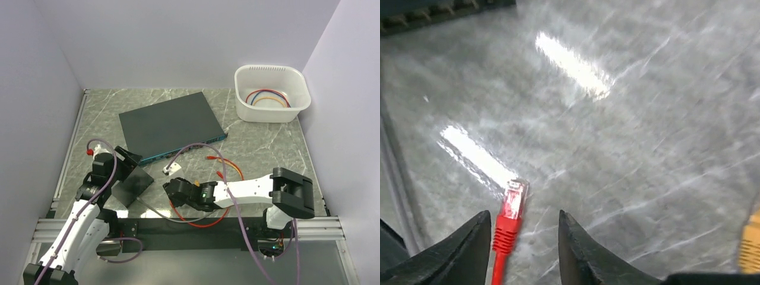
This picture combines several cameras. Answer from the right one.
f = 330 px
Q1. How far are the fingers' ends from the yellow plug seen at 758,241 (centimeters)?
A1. 12.2 cm

